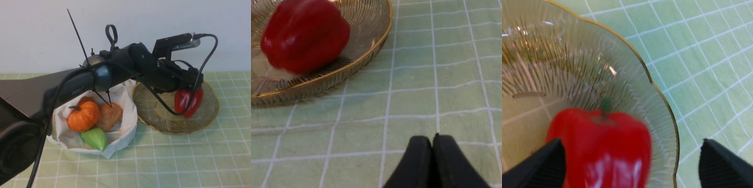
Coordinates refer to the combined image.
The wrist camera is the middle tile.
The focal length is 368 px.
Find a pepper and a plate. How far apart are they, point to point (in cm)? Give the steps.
Pepper: at (304, 33), depth ≈ 36.4 cm
Plate: at (371, 17), depth ≈ 46.5 cm
Offset across the image ≈ 6.1 cm
Depth offset = 46.5 − 36.4 = 10.1 cm
Distance = √(offset across the image² + depth offset²) = √(6.1² + 10.1²) = 11.8 cm
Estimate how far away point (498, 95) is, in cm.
35.9
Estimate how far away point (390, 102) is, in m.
0.36
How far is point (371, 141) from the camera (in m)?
0.32
